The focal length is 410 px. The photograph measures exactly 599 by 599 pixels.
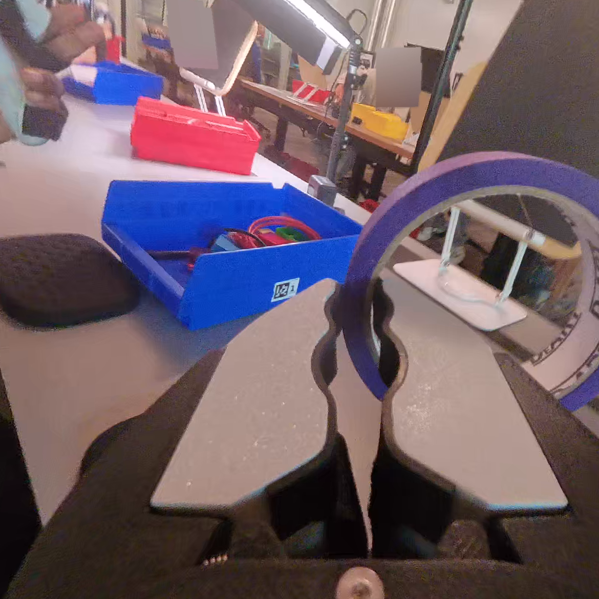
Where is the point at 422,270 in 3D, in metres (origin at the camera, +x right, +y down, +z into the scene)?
(0.241, -0.055, 0.772)

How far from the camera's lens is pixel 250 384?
87 mm

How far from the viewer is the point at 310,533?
0.286 m

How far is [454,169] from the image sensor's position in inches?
4.45

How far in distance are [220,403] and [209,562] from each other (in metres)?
0.029

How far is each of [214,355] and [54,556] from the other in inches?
1.78

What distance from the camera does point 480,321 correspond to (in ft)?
2.109

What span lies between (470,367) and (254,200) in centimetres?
64.3

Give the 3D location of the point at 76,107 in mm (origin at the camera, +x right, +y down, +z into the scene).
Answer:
(-643, -565, 1354)

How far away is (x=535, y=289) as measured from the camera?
245.3 centimetres

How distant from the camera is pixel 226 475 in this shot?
0.070 meters

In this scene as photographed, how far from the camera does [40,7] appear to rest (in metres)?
0.361

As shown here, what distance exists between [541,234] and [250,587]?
0.644m

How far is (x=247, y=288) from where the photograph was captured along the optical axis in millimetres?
500

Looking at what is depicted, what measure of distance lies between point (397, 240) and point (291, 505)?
8.2 cm

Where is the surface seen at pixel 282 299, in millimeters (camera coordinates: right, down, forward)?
(-18, 2, 558)

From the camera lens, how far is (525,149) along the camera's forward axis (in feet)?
1.947
